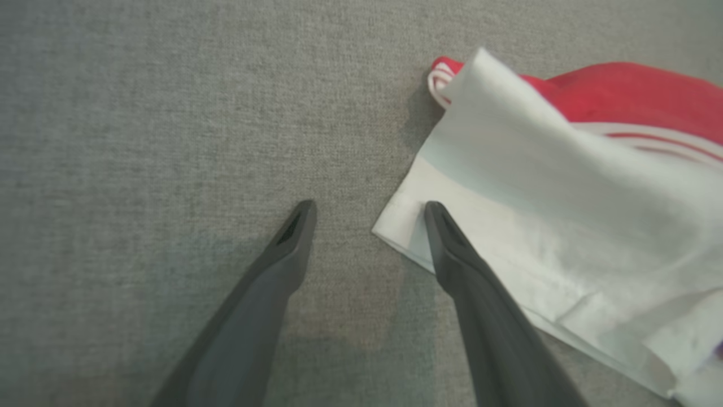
Checking pixel (558, 257) against pixel (301, 312), the farther from the camera turns out to be pixel (558, 257).
The range from the camera to pixel (192, 256) is 7.9 centimeters.
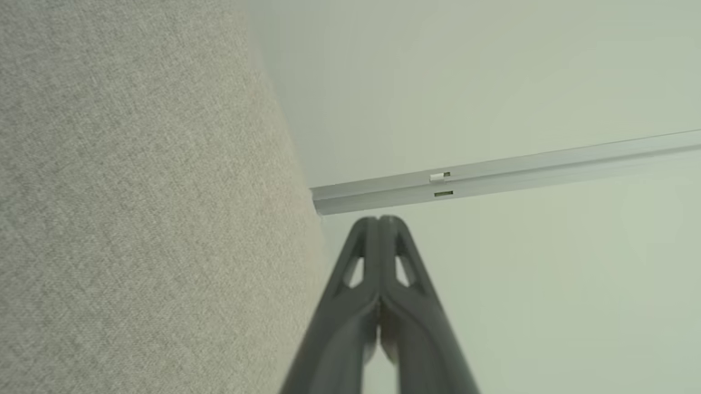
Checking pixel (263, 296) against pixel (103, 345), the farther from the camera turns out to be pixel (263, 296).
The range from the camera to pixel (164, 148) is 22.0 centimeters.
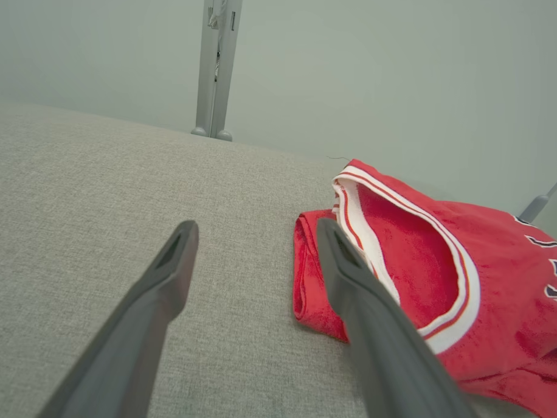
Checking pixel (141, 214) against pixel (335, 381), the farther from the camera turns out to be pixel (141, 214).
The range from the camera to pixel (269, 193) is 31.3 centimeters.
